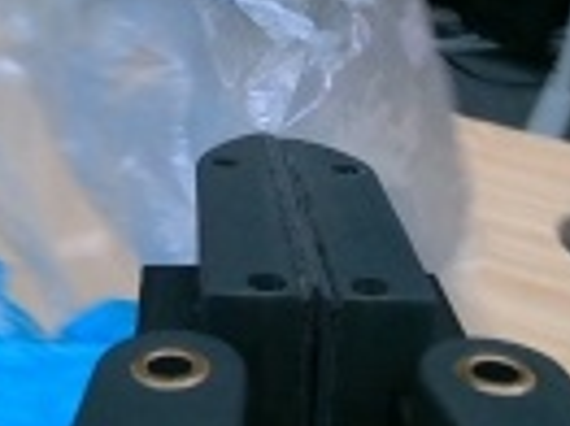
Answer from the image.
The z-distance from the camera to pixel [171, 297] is 3.7 inches.
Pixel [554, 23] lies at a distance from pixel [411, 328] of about 78.4 inches.
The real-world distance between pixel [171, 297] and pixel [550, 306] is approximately 13.7 inches.
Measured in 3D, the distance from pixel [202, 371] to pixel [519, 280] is 14.8 inches.
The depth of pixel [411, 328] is 3.2 inches.
